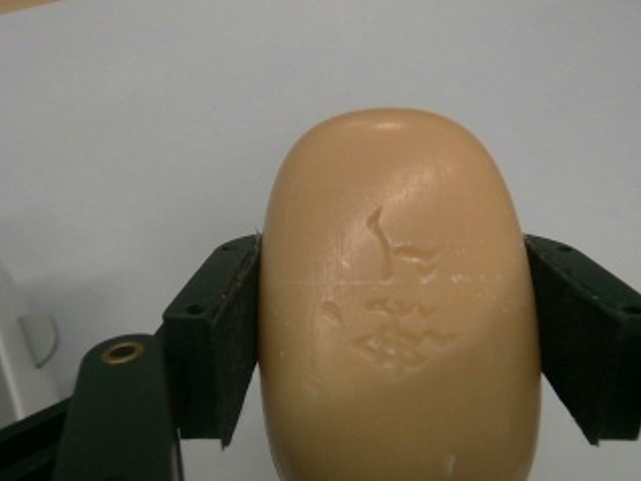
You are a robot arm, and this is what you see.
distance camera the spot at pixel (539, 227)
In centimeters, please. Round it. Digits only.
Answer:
22
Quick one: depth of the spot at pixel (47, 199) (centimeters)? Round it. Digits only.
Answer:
23
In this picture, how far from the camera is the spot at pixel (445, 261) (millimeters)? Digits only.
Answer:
80
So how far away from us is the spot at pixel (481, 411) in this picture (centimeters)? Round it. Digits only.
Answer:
7
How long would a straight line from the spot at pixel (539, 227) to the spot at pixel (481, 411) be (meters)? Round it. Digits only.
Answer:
0.18
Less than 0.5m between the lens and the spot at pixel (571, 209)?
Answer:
yep
